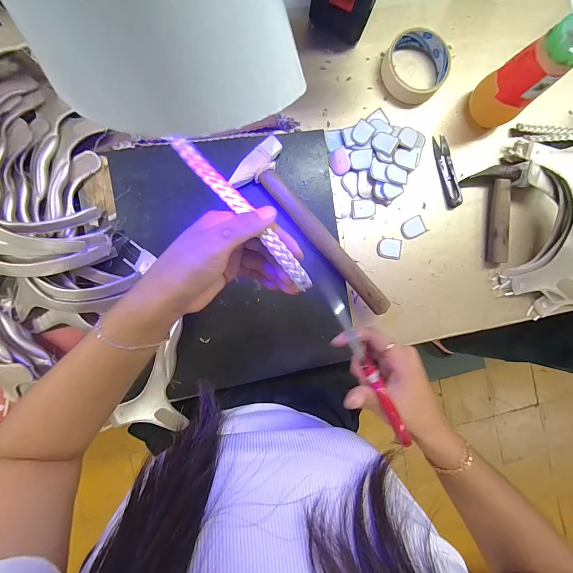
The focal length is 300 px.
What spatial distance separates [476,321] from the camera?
424 millimetres

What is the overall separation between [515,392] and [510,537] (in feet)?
3.857

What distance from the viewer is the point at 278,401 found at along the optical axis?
380 mm

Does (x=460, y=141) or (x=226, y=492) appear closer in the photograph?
(x=226, y=492)

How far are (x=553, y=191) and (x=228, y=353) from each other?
0.474m

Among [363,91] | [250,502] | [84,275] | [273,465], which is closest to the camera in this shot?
[250,502]

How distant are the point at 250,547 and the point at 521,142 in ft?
1.805

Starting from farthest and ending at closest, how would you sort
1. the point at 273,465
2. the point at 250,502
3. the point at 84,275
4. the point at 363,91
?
the point at 363,91 > the point at 84,275 > the point at 273,465 > the point at 250,502

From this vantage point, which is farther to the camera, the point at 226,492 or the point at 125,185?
the point at 125,185

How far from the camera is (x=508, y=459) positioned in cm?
118.4

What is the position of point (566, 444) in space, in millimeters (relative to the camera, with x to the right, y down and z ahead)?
(1138, 643, 1219)

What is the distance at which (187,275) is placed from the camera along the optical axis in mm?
210

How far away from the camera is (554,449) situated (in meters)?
1.217

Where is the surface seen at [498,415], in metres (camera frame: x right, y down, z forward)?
(0.843, 0.514, 1.194)

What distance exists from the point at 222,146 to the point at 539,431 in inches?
62.57

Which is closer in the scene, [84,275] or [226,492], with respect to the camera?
[226,492]

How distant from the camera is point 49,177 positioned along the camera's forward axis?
34.6 centimetres

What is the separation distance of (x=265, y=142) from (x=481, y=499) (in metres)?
0.433

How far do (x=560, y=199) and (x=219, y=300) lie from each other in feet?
1.514

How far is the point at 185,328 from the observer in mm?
363

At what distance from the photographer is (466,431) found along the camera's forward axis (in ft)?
3.867

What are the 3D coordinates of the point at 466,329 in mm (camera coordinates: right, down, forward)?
(254, 60, 422)

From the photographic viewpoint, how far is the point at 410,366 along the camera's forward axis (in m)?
0.277
